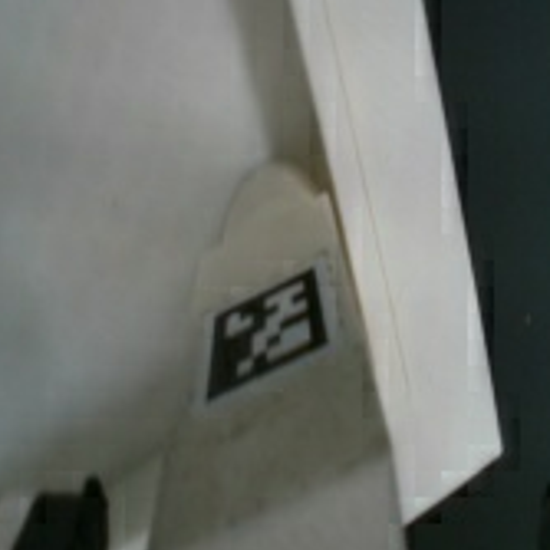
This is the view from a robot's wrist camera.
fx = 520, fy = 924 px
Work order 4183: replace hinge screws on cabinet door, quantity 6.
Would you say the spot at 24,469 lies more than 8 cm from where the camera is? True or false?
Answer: true
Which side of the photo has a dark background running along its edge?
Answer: The right side
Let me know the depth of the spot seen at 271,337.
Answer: 8.7 cm
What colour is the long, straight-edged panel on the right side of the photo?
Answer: White or off-white
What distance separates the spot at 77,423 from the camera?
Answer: 16.2 cm
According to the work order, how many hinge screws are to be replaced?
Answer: The work order calls for 6 hinge screws to be replaced.
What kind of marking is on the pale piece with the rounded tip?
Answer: A black and white square-grid marker
